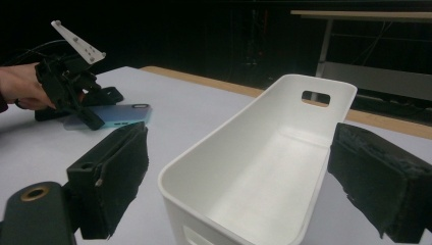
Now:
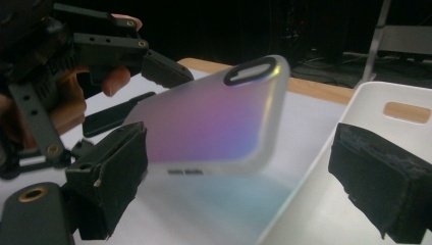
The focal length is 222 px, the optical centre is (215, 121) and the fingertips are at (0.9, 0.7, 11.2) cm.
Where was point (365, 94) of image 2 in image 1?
[285, 83]
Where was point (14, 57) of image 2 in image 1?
out of view
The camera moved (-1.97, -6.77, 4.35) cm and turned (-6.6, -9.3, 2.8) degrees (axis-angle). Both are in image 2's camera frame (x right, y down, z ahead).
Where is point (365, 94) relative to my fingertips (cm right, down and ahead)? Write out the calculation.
Same point in image 1: (285, 83)
Lens distortion: small
With the camera's turn undone = (285, 83) rotated by (6.6, 9.3, -2.8) degrees = (327, 48)
Shift in y = 48 - 94 = -46 px
Pixels from centre = 48 - 121 = -73 px
Depth = (focal length * move down - pixels from centre * move ahead) / shift = (222 * (-6.77) - (-73) * 4.35) / (-46) = (-1502.94 - (-317.55)) / (-46) = -1185.39 / (-46) = 25.8 cm
Right of the camera: about 17.6 cm
Down from the camera: about -3.2 cm
Offset = (right, down, depth) - fingertips = (17.6, -3.2, 25.8) - (0.9, 0.7, 11.2) = (16.7, -3.9, 14.6) cm
If I closed now, would that point be between the fingertips? no
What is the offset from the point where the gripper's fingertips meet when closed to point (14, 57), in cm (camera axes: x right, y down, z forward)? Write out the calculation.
Same point in image 1: out of view, so can't triangulate
Depth: about 11.9 cm
Right of the camera = (x - centre x) * depth / focal length = (14 - 215) * 11.9 / 222 = -10.8 cm
Down from the camera = (y - centre y) * depth / focal length = (57 - 121) * 11.9 / 222 = -3.4 cm
Offset = (right, down, depth) - fingertips = (-10.8, -3.4, 11.9) - (0.9, 0.7, 11.2) = (-11.7, -4.1, 0.7) cm
If I closed now, would that point be between the fingertips? no
